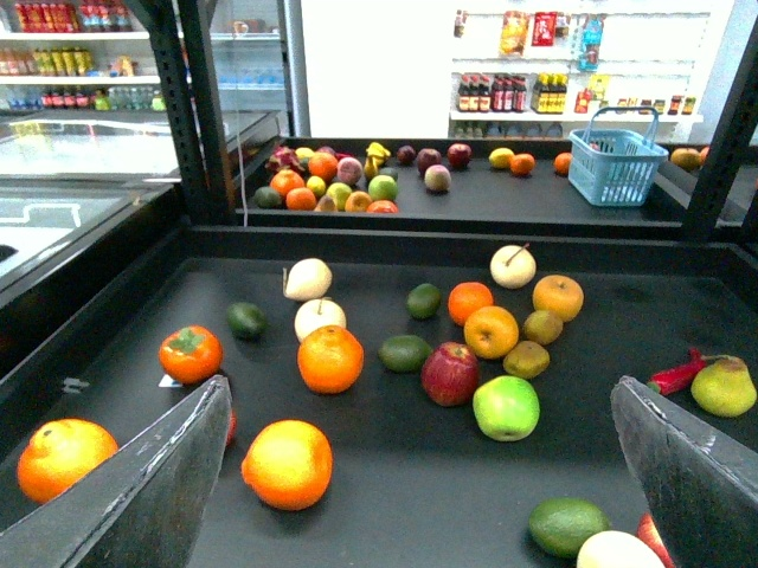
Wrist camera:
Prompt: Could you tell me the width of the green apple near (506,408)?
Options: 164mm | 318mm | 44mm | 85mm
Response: 85mm

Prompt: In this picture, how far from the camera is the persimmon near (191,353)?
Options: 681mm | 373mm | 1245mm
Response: 681mm

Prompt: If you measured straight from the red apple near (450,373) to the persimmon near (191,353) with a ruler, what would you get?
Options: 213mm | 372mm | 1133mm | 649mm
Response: 372mm

